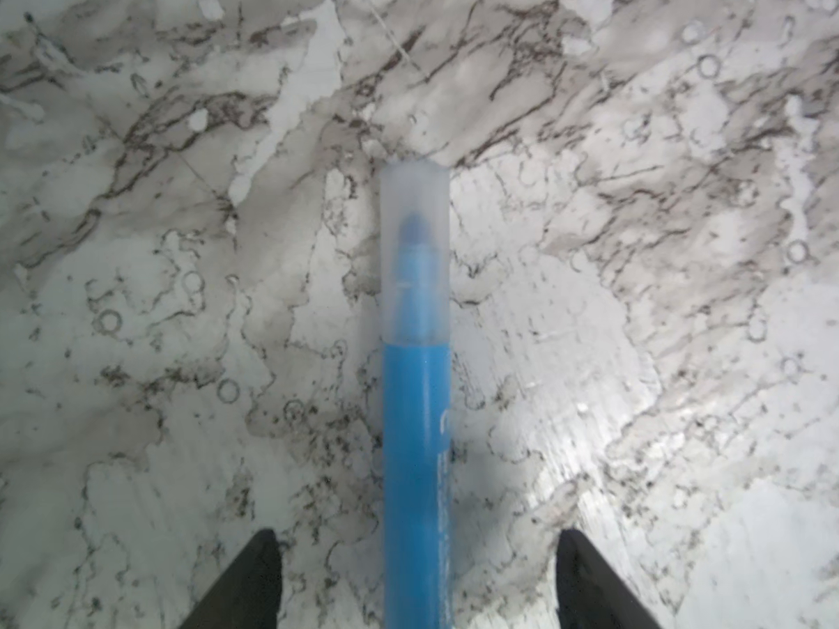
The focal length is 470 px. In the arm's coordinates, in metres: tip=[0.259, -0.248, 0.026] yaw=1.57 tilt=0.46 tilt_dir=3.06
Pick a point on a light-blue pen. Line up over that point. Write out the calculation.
Light-blue pen: pixel (401, 323)
Going straight down, the gripper lands at: (413, 537)
Offset right in the picture: about -0.003 m
Offset up in the picture: about 0.043 m
Picture right, in the arm's axes = (cos(yaw), sin(yaw)) = (cos(1.57), sin(1.57)) = (0.001, 1.000)
Picture up, in the arm's axes = (-sin(yaw), cos(yaw)) = (-1.000, 0.001)
Move = offset right * picture right + offset up * picture up = -0.003 * (0.001, 1.000) + 0.043 * (-1.000, 0.001) = (-0.043, -0.003) m
Target = tip + move = (0.259, -0.248) + (-0.043, -0.003) = (0.216, -0.251) m
Distance to move = sqrt((-0.043)^2 + (-0.003)^2) = 0.043 m
Already lined up (within 0.02 m)? 0.043 >= 0.02, so no
